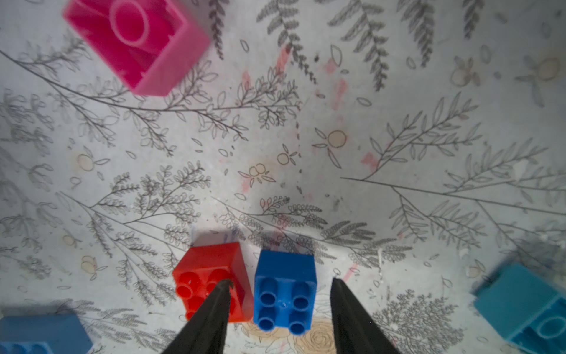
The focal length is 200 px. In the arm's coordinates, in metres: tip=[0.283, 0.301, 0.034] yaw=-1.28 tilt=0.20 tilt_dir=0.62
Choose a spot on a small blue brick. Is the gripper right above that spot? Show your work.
Small blue brick: pixel (285, 293)
Spot straight below the gripper: (282, 282)
Gap right in the picture ≈ 0.002 m
Gap up in the picture ≈ -0.006 m
Picture right, in the arm's axes = (cos(yaw), sin(yaw)) = (cos(-1.28), sin(-1.28)) = (0.287, -0.958)
Picture up, in the arm's axes = (-sin(yaw), cos(yaw)) = (0.958, 0.287)
Move = gap right × picture right + gap up × picture up = 0.002 × (0.287, -0.958) + (-0.006) × (0.958, 0.287) = (-0.005, -0.004) m
Goal = tip + move = (0.283, 0.301) + (-0.005, -0.004) = (0.278, 0.297) m
Distance to move = √((-0.005)² + (-0.004)²) = 0.006 m
Lined up (within 0.02 m)? 0.006 < 0.02, so yes
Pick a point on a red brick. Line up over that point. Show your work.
Red brick: pixel (211, 263)
Spot straight below the gripper: (282, 282)
Gap right in the picture ≈ -0.037 m
Gap up in the picture ≈ 0.006 m
Picture right, in the arm's axes = (cos(yaw), sin(yaw)) = (cos(-1.28), sin(-1.28)) = (0.287, -0.958)
Picture up, in the arm's axes = (-sin(yaw), cos(yaw)) = (0.958, 0.287)
Move = gap right × picture right + gap up × picture up = -0.037 × (0.287, -0.958) + 0.006 × (0.958, 0.287) = (-0.005, 0.037) m
Goal = tip + move = (0.283, 0.301) + (-0.005, 0.037) = (0.278, 0.338) m
Distance to move = √((-0.005)² + 0.037²) = 0.037 m
Lined up to begin with (within 0.02 m)? 0.037 ≥ 0.02, so no
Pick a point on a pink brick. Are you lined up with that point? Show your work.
Pink brick: pixel (134, 40)
Spot straight below the gripper: (282, 282)
Gap right in the picture ≈ -0.054 m
Gap up in the picture ≈ 0.100 m
Picture right, in the arm's axes = (cos(yaw), sin(yaw)) = (cos(-1.28), sin(-1.28)) = (0.287, -0.958)
Picture up, in the arm's axes = (-sin(yaw), cos(yaw)) = (0.958, 0.287)
Move = gap right × picture right + gap up × picture up = -0.054 × (0.287, -0.958) + 0.100 × (0.958, 0.287) = (0.080, 0.080) m
Goal = tip + move = (0.283, 0.301) + (0.080, 0.080) = (0.363, 0.381) m
Distance to move = √(0.080² + 0.080²) = 0.113 m
Lined up (within 0.02 m)? 0.113 ≥ 0.02, so no
